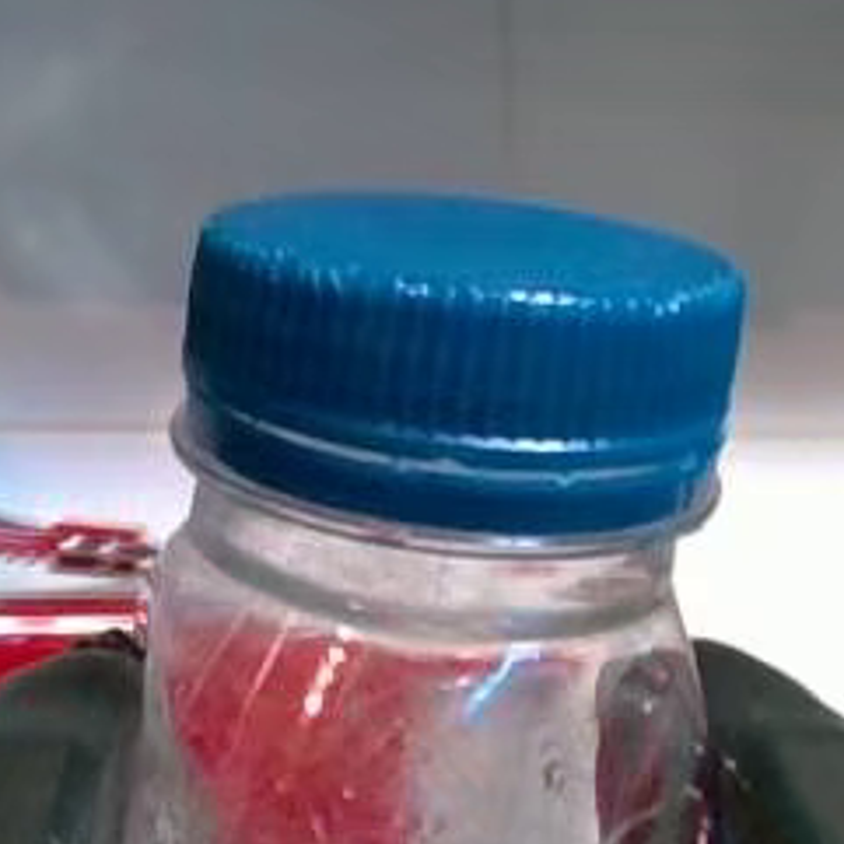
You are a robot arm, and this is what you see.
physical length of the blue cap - 29 mm.
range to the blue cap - 65 mm.
